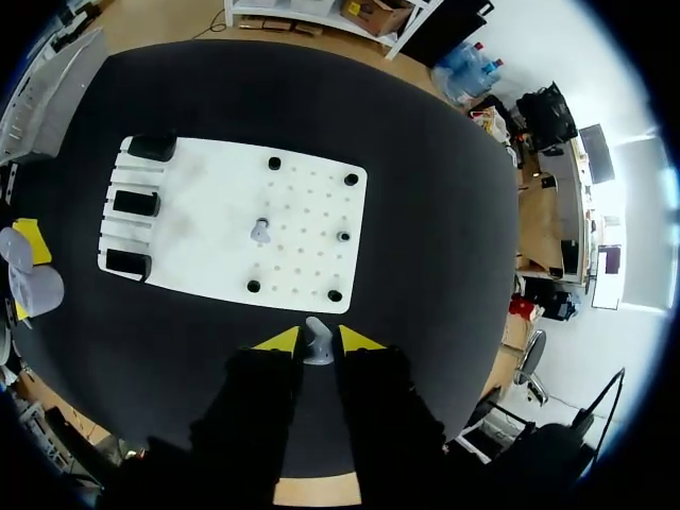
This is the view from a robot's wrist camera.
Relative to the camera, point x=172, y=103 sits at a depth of 18.0 centimetres.
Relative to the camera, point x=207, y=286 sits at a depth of 19.4 centimetres.
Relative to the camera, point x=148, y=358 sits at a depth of 17.6 centimetres.
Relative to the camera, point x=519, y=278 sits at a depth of 119.2 centimetres.
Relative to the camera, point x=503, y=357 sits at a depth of 143.0 centimetres.
